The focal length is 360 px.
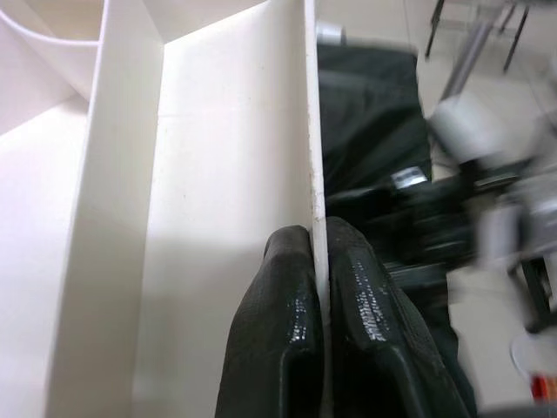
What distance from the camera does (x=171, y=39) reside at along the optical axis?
201mm

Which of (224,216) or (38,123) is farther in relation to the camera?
(38,123)

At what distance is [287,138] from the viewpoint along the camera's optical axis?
0.151 meters

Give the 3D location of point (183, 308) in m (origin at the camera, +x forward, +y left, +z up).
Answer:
(0.138, 0.038, -0.039)

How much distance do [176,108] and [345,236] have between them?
13.7 centimetres

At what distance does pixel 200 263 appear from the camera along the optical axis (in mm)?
144

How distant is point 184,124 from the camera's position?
6.90 inches

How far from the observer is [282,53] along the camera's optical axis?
0.173 meters

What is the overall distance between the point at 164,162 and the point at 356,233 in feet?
0.384

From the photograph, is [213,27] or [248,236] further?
[213,27]

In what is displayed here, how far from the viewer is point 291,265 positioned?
71 millimetres

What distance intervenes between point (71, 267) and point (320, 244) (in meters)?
0.081

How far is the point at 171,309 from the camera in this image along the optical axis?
13.9 centimetres

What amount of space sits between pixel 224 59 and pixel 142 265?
11.3cm

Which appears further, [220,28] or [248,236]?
[220,28]

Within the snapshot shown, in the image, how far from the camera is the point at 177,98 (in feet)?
0.606

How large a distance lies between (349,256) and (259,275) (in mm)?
19

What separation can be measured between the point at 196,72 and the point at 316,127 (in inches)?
4.88

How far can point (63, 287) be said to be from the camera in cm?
10.4

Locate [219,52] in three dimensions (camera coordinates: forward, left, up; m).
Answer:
(0.190, 0.033, 0.083)

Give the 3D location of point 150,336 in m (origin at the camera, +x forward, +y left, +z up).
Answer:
(0.137, 0.050, -0.050)
